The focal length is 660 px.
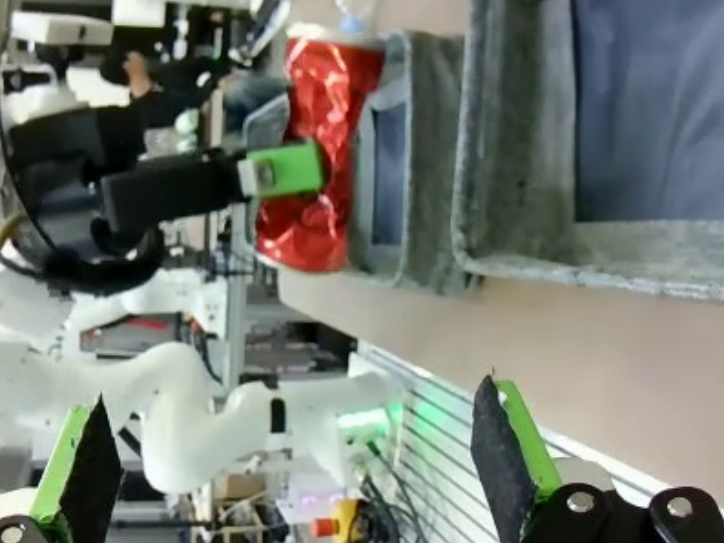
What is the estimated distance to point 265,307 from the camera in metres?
2.623

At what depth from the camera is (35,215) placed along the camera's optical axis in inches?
13.30

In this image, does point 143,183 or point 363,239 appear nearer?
point 143,183

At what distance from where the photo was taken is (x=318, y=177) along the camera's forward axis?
32.9 cm

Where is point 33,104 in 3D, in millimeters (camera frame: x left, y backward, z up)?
(189, -345, 96)

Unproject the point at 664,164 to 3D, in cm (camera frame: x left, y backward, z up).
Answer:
(-17.9, -36.1, 5.9)

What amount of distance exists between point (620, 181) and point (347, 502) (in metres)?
0.901

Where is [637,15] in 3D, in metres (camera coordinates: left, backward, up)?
(-0.175, -0.370, 0.154)

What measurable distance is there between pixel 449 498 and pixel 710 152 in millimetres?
664

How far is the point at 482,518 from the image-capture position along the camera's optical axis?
795 mm

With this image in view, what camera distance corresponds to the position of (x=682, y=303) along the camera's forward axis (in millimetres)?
355

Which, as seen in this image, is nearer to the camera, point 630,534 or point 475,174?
point 630,534

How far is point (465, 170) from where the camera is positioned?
441mm

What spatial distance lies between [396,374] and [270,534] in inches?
139.99

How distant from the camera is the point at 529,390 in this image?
498mm

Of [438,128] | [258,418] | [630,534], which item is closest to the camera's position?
[630,534]

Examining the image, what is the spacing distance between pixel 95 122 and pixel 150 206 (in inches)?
2.85

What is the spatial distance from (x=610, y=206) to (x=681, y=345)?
0.332 ft

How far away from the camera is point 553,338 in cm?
47.2

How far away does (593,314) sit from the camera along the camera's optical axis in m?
0.432

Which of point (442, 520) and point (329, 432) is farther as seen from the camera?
point (329, 432)

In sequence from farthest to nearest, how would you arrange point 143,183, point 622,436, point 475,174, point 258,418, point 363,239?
point 258,418 > point 363,239 > point 475,174 > point 622,436 > point 143,183

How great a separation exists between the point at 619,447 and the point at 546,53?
275mm
